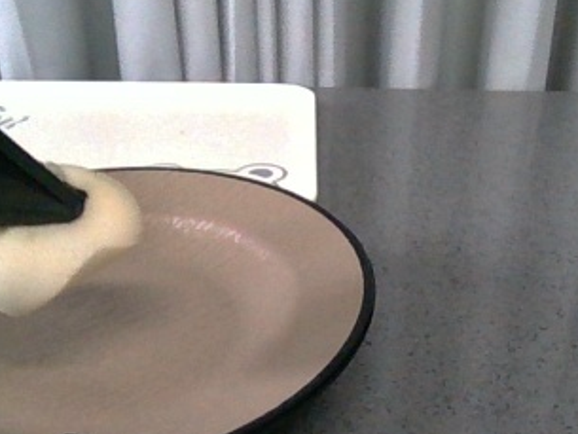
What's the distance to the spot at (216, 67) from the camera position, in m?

0.73

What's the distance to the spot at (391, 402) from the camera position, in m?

0.30

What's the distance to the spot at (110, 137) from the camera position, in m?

0.58

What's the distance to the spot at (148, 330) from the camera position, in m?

0.32

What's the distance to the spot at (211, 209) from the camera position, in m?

0.37

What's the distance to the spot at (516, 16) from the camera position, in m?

0.71

